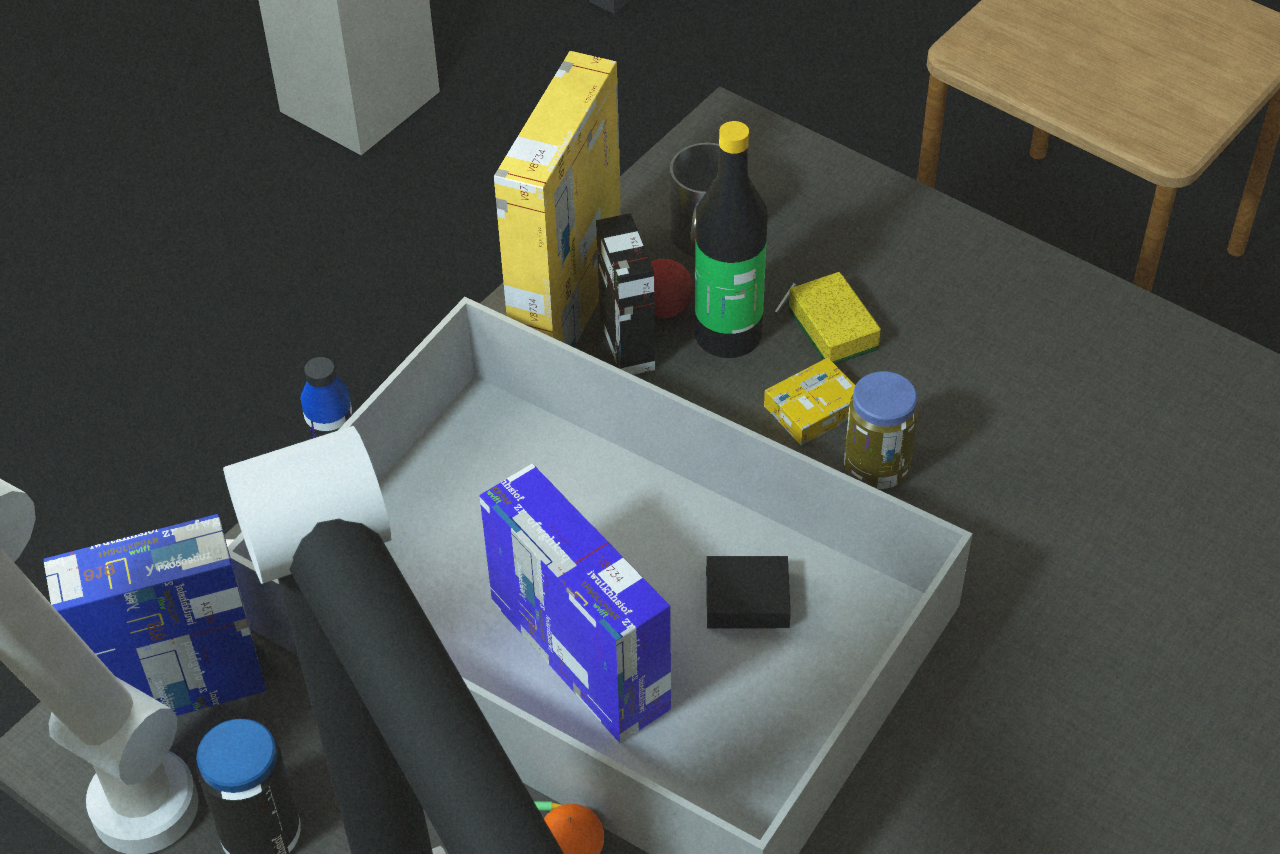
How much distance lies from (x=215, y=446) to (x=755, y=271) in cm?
123.1

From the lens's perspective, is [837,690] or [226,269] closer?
[837,690]

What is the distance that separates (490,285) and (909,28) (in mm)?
980

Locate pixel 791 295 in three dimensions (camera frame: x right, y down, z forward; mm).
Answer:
(170, -148, 2302)

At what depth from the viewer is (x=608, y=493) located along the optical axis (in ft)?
7.069

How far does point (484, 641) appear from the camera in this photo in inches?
80.15

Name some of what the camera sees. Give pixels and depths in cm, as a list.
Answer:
- box [162,613]: 186.5 cm

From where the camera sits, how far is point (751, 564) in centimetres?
206.0

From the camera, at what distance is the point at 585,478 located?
2.168m

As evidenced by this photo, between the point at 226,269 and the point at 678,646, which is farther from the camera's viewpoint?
the point at 226,269

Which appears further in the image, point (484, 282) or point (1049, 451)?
point (484, 282)

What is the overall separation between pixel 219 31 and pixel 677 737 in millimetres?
2233

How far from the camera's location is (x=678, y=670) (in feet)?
6.596

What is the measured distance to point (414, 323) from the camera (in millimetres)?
3289

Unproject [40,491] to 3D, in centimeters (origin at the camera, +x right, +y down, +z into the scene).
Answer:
(-90.1, 9.7, 307.6)

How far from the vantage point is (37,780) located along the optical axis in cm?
194.4

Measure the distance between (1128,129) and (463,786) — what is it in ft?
6.252

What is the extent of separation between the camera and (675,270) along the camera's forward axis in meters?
2.280
